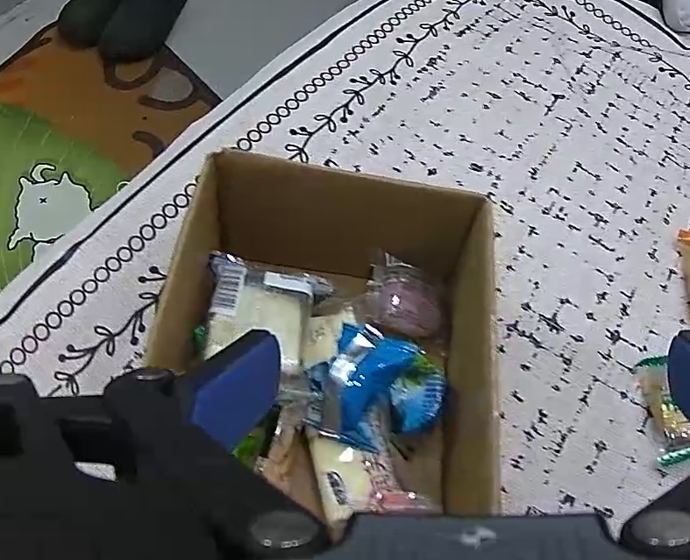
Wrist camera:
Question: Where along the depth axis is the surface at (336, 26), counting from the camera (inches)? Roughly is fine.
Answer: 21 inches, roughly.

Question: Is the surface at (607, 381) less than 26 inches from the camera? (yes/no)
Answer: yes

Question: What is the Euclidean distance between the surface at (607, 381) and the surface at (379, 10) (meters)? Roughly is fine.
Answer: Around 0.37 meters, point to point.

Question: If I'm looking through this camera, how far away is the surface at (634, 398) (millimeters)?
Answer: About 381 millimeters from the camera.

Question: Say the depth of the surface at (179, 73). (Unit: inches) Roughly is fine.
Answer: About 44 inches.

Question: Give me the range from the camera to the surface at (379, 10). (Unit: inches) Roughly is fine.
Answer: Looks like 21 inches.

